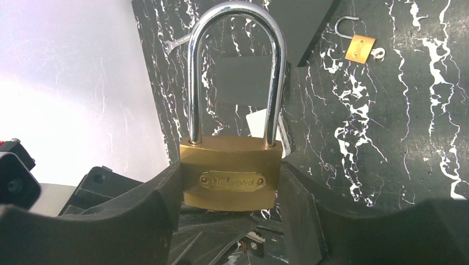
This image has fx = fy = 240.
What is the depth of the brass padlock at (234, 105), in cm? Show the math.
Real size ≈ 4.6 cm
Edge pixels: (188, 104), (279, 107)
Size in the image = √((279 - 188)² + (107 - 104)²) = 91 px
Depth = focal length · real size / size in the image = 240 · 4.6 / 91 = 12.1 cm
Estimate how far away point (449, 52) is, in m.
0.299
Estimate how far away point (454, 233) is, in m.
0.033
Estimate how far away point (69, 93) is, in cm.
66.1
